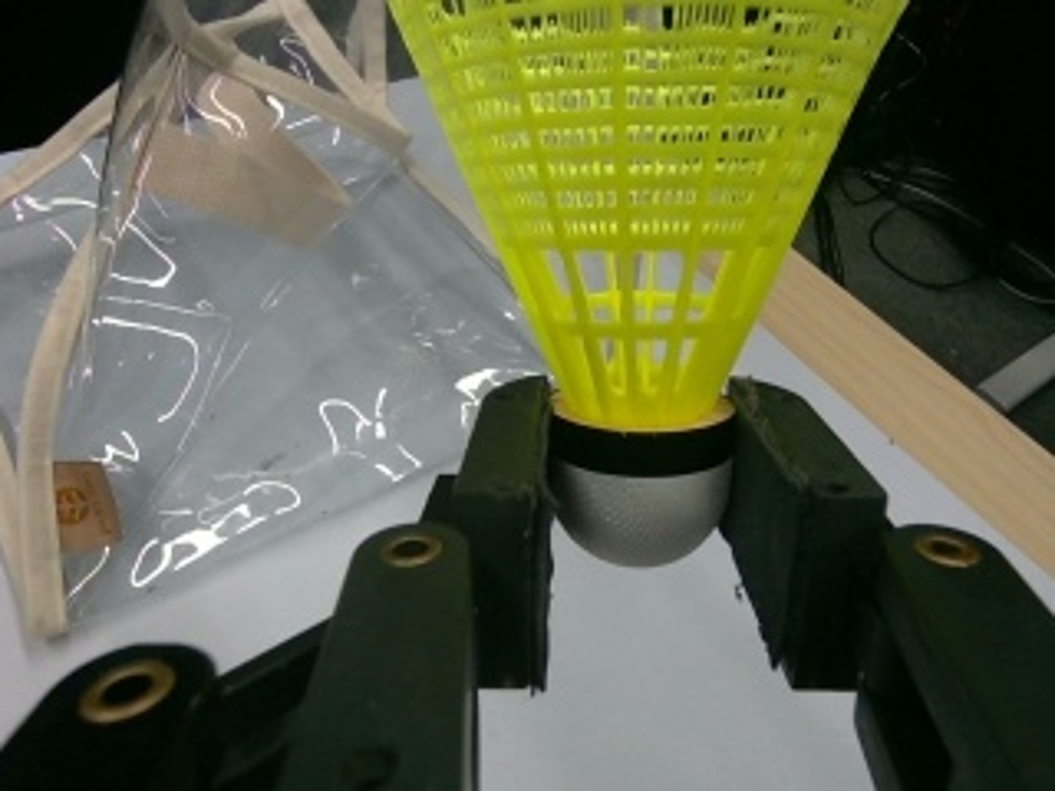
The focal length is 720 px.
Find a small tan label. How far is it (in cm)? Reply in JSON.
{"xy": [87, 515], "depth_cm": 24.6}
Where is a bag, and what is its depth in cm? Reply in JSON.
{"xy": [229, 331], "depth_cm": 33.5}
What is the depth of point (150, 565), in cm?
26.3
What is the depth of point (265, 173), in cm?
26.6
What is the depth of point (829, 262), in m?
1.507
